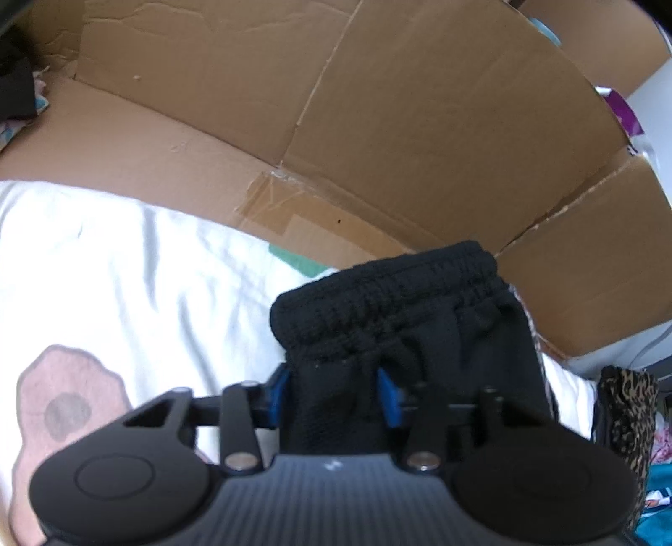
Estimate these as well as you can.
**Question:** Which object has the greater depth, the spot at pixel (x=553, y=278) or the spot at pixel (x=95, y=419)?
**Answer:** The spot at pixel (x=553, y=278).

**Question:** Ranking the white bedsheet at (x=105, y=261) and the spot at pixel (x=179, y=227) by distance from the camera, which comes out farther?
**Answer:** I'd go with the spot at pixel (x=179, y=227).

**Question:** Which is the more distant of the spot at pixel (x=240, y=93) and the spot at pixel (x=156, y=350)?
**Answer:** The spot at pixel (x=240, y=93).

